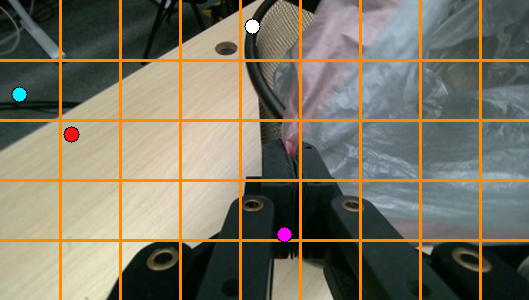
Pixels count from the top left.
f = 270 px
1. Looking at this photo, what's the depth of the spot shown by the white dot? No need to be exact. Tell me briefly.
Somewhere near 19 centimetres.
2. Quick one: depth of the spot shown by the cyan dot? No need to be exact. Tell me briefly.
Somewhere near 138 centimetres.
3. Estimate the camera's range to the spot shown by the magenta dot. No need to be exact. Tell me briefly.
About 8 centimetres from the camera.
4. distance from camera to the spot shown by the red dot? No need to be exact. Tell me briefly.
Maybe 46 centimetres.
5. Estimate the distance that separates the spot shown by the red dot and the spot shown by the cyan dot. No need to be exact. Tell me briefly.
About 133 centimetres apart.
